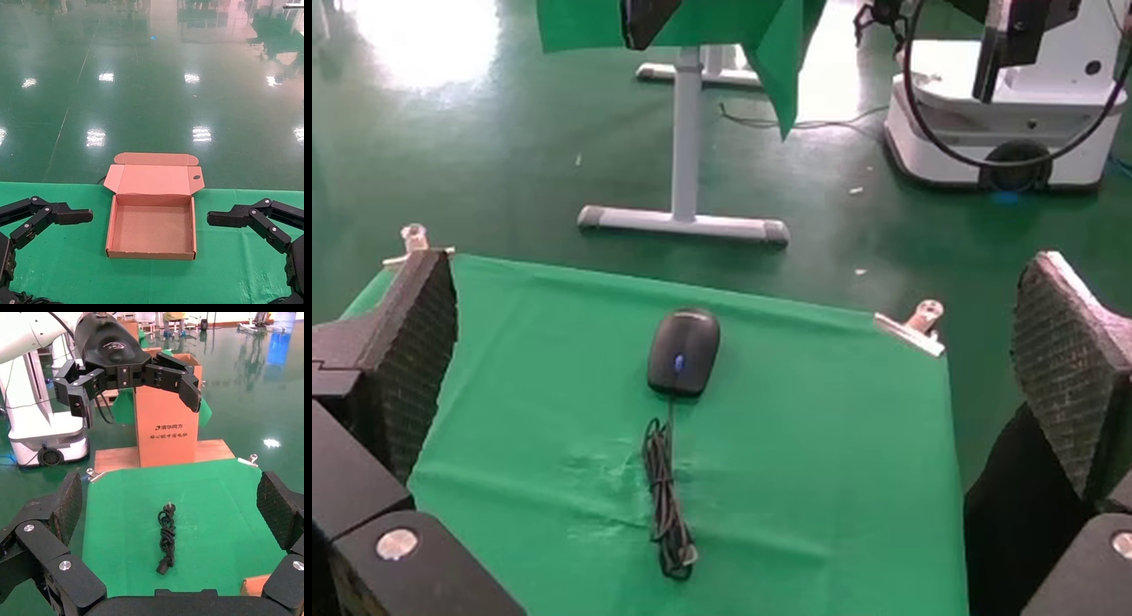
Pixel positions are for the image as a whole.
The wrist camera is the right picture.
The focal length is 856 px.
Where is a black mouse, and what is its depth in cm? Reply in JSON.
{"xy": [684, 351], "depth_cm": 80.6}
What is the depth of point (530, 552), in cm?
66.6
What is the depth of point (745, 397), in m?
0.789
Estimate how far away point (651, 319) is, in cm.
86.0
